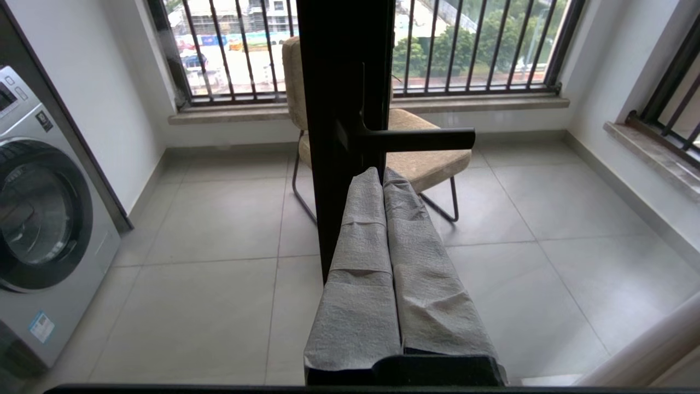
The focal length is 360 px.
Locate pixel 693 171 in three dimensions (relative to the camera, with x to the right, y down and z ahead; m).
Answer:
(1.546, -0.148, 1.584)

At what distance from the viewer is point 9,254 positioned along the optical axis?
1018 millimetres

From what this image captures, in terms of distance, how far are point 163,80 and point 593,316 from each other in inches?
92.58

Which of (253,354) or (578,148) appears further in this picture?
(578,148)

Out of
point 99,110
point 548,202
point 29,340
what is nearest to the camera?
point 29,340

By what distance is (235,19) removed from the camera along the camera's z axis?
1.866 metres

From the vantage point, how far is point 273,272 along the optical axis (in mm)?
1547

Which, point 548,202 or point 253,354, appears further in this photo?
point 548,202

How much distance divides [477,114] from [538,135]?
0.488m

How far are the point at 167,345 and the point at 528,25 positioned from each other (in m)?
2.396

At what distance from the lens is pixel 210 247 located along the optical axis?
65.48 inches

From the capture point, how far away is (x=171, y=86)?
2.062 m

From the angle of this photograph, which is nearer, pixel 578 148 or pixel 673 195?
pixel 673 195

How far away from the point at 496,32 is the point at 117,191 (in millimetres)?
2185

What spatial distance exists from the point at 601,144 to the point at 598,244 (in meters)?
0.753

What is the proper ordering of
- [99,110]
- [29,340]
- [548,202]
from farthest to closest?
[548,202] → [99,110] → [29,340]

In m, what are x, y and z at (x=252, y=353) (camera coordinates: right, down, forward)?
(-0.353, 0.535, 1.269)

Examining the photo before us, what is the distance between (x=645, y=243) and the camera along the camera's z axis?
164.0 cm

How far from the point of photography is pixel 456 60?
2121 millimetres

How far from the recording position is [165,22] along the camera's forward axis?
6.118 ft

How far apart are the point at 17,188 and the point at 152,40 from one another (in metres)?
1.123

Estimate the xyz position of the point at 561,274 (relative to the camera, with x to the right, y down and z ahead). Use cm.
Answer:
(90.2, 30.4, 151.2)

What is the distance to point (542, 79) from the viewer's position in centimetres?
228.0
